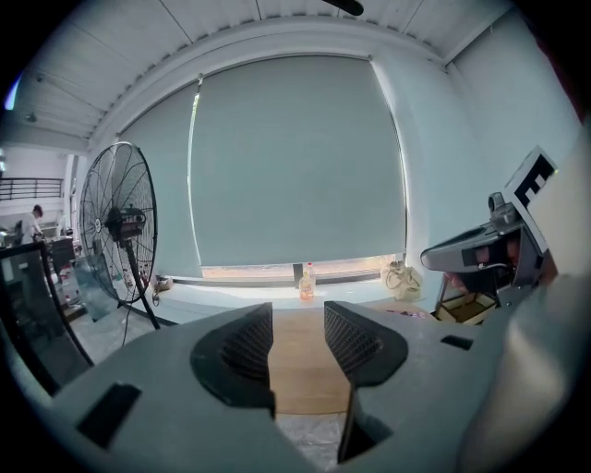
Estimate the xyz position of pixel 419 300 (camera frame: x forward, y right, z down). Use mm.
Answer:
(833, 966, 522)

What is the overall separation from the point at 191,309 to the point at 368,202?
164.8cm

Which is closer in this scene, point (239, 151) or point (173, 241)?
point (239, 151)

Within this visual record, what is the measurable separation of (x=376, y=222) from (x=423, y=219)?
35.8 centimetres

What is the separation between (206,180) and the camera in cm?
96.4

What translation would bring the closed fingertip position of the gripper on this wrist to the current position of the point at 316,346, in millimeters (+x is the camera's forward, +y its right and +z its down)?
(377, 71, 414)

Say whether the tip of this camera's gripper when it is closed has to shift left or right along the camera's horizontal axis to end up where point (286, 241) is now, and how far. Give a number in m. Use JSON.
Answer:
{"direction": "left", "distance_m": 0.084}

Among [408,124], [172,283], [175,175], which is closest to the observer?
[408,124]

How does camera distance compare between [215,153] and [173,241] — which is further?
[173,241]

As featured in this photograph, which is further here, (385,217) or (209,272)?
(209,272)

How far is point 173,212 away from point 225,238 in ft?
2.017

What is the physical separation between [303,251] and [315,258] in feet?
0.333

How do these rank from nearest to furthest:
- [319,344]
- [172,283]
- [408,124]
[319,344] → [408,124] → [172,283]

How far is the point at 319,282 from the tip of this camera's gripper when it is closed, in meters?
1.099

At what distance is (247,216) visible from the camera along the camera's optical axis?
989mm

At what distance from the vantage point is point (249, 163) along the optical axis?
0.935 m

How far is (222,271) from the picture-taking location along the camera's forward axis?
1.229 metres

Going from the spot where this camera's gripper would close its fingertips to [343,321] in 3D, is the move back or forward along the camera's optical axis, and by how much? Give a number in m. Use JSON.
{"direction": "back", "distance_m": 0.020}

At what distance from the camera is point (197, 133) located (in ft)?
2.984

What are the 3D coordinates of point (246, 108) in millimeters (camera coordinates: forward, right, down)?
(872, -417, -1032)

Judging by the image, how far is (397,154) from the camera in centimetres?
89.2

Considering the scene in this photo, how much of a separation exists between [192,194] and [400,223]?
1708 mm

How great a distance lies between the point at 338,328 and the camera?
95 millimetres

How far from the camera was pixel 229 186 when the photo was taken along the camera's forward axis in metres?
0.963

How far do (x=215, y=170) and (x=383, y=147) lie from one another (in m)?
1.330

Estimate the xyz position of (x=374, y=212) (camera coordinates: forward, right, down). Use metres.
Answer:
(0.958, 0.574, -0.162)

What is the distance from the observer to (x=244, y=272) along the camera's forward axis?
1243mm
